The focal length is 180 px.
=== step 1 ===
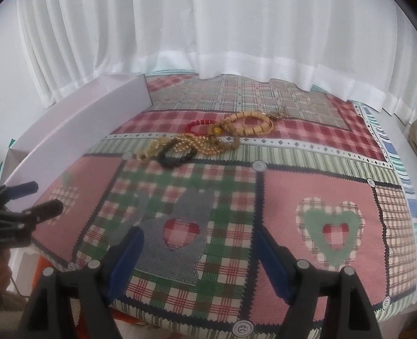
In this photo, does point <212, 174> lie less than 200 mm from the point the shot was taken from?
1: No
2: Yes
1: No
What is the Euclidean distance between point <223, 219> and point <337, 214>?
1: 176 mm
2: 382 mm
1: 176 mm
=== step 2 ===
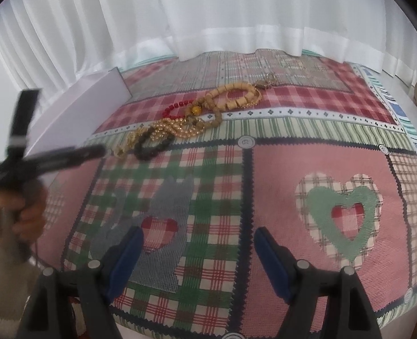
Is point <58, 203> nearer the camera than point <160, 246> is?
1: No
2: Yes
1: No
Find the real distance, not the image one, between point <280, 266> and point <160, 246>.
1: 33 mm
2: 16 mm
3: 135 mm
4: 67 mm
3: 135 mm
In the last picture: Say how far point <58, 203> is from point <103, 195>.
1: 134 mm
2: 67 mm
1: 134 mm
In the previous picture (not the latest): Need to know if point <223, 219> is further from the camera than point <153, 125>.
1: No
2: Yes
1: No
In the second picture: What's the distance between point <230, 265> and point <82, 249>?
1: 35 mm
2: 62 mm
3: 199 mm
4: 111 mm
3: 199 mm
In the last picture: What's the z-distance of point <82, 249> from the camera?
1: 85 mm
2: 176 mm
2: 176 mm
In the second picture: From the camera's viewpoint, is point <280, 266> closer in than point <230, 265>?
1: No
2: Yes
2: Yes
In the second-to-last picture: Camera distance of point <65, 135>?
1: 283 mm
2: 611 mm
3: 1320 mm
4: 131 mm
1: 283 mm
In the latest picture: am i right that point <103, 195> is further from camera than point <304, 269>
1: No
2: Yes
2: Yes
